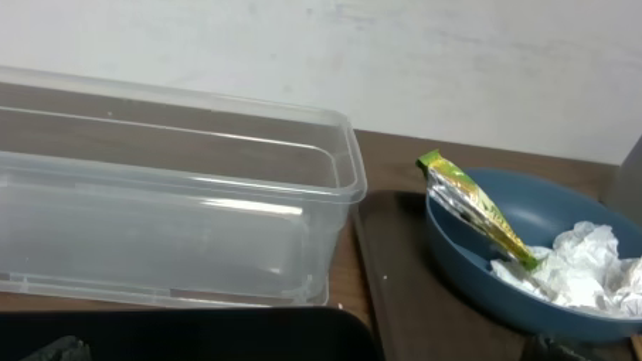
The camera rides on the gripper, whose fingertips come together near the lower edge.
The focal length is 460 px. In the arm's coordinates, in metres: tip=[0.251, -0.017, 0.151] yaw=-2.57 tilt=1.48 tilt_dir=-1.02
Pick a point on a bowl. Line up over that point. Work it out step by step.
Bowl: pixel (543, 207)
Spot straight below the gripper: below the image
Error right in the image: about 0.261 m
Error up in the image: about 0.316 m
Image right, in the arm's axes = (cos(yaw), sin(yaw)) = (cos(-2.57), sin(-2.57)) = (-0.841, -0.541)
Image up, in the arm's axes = (-sin(yaw), cos(yaw)) = (0.541, -0.841)
Move = error right * image right + error up * image up = 0.261 * (-0.841, -0.541) + 0.316 * (0.541, -0.841) = (-0.049, -0.407) m
Target = tip + move = (0.251, -0.017) + (-0.049, -0.407) = (0.202, -0.424) m
Distance to move = sqrt((-0.049)^2 + (-0.407)^2) = 0.410 m
Already lined up (within 0.02 m)? 0.410 >= 0.02, so no
